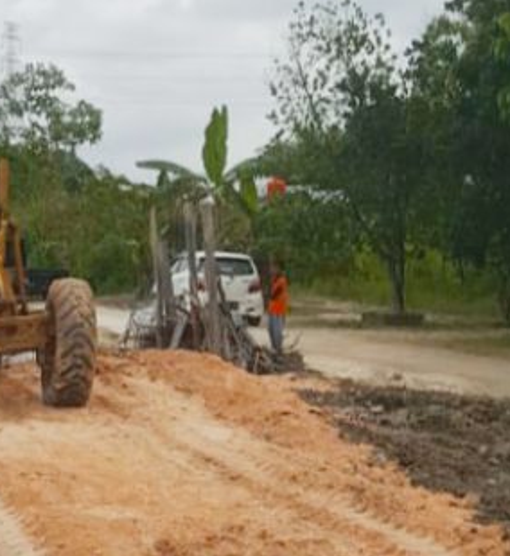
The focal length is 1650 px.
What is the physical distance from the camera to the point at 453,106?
2852cm

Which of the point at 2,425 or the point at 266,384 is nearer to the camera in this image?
the point at 2,425

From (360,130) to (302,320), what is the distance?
497 centimetres

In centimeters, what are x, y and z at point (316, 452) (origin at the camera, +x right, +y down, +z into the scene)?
(48, 135, 1297)

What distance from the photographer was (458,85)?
27.6 m

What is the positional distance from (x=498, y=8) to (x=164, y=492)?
1838 centimetres

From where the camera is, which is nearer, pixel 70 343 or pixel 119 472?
pixel 119 472

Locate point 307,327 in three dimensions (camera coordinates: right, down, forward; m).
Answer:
(1.04, 0.96, 32.67)

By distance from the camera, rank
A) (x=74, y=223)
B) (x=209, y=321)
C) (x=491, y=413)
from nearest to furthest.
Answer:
(x=491, y=413)
(x=209, y=321)
(x=74, y=223)

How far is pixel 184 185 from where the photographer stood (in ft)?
115

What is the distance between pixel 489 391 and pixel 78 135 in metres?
37.1

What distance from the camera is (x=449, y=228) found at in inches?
1191

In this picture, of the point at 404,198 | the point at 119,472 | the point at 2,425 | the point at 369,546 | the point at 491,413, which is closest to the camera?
the point at 369,546

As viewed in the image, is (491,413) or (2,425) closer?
(2,425)

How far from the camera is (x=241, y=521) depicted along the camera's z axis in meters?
9.79

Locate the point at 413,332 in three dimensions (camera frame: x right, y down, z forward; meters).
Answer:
(2.96, 1.01, 31.08)

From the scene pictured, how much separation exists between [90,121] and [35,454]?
44.1m

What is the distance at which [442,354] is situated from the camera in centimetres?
2572

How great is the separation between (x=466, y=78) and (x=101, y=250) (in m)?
19.3

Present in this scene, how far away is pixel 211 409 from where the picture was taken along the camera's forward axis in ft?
51.2

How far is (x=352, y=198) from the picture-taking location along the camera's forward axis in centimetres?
3300

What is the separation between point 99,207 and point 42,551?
37.0 metres

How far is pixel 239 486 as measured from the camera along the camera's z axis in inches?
447
